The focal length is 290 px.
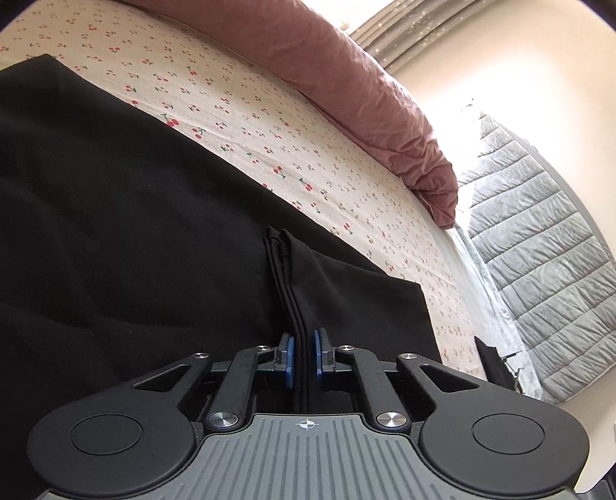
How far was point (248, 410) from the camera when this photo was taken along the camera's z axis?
0.211 feet

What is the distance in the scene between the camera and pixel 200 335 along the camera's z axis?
118 mm

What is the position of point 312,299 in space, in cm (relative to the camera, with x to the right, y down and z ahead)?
(0.2, 2.1, 17.5)

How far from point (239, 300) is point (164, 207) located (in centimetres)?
6.2

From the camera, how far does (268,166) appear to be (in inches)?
10.12

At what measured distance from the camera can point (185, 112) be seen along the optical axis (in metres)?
0.209

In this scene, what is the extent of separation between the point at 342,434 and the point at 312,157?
35.2 centimetres

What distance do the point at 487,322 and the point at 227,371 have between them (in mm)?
864

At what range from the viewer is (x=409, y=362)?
8.6cm

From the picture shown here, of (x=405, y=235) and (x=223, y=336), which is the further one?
(x=405, y=235)

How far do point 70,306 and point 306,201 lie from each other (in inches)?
8.87

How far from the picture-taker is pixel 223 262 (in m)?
0.145

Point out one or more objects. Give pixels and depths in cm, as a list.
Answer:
- cherry-print bed sheet (238, 116): 27.3 cm
- pink duvet (347, 84): 52.8 cm
- grey quilted panel (539, 245): 91.7 cm

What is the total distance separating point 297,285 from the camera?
171 mm

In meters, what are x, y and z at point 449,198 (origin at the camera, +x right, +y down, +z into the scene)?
(0.477, -0.225, 0.877)

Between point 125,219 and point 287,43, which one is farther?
point 287,43

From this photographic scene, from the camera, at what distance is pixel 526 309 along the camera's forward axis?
868 mm

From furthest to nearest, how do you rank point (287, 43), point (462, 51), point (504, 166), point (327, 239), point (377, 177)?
point (462, 51) → point (504, 166) → point (377, 177) → point (287, 43) → point (327, 239)
